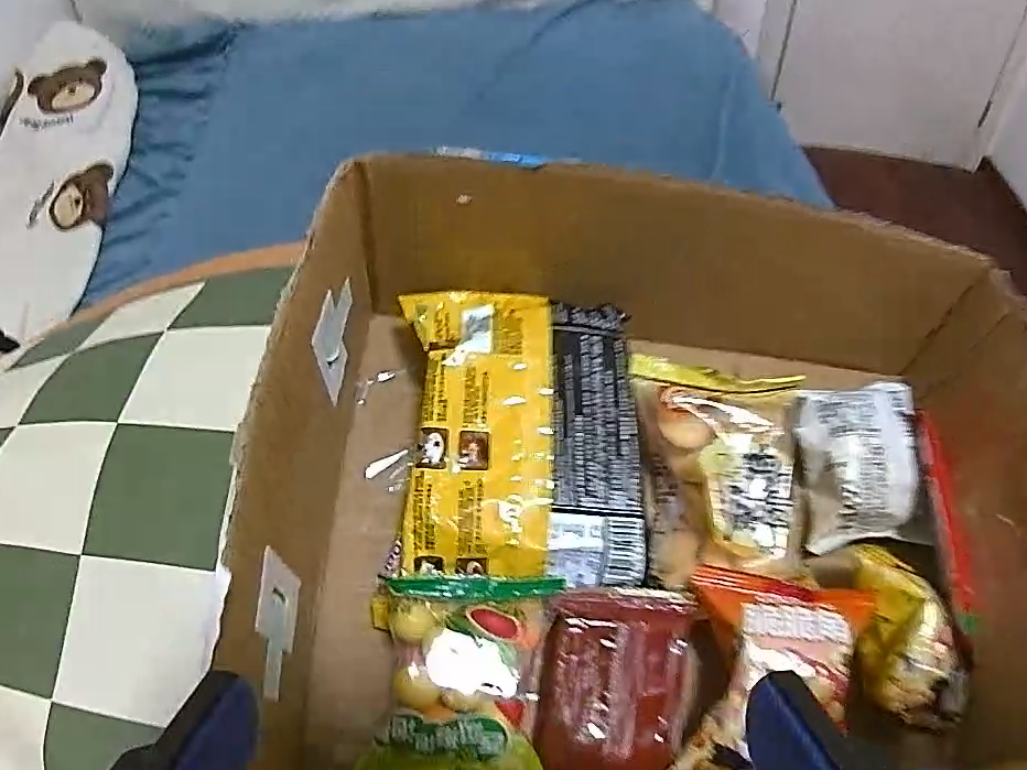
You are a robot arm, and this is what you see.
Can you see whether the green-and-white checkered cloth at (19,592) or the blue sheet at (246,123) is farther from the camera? It's the blue sheet.
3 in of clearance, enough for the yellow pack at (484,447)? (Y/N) Y
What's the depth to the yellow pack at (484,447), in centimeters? Roughly 28.0 cm from the viewpoint.
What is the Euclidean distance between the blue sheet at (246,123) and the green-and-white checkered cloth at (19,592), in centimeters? Looks like 107.0 cm.
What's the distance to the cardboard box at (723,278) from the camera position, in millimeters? It's 310 mm away.
